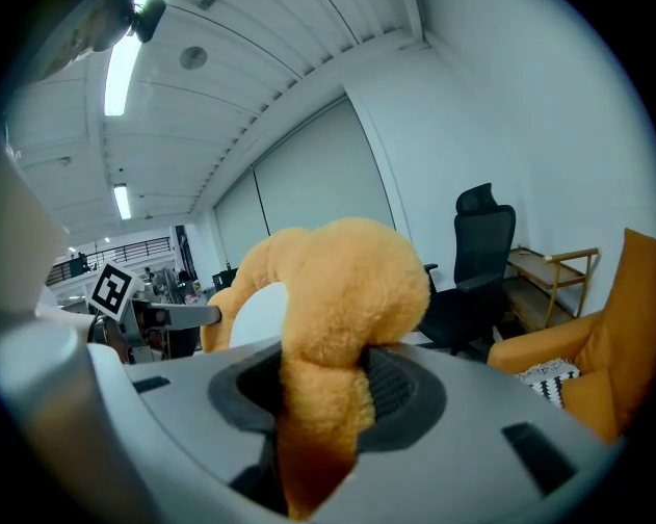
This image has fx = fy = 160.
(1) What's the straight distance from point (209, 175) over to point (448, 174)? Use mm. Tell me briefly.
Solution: The distance of point (209, 175) from point (448, 174) is about 3520 mm.
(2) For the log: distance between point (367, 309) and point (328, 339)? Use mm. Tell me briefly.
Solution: As the crow flies, point (367, 309) to point (328, 339) is 28 mm.
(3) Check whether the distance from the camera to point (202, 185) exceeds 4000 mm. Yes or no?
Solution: no
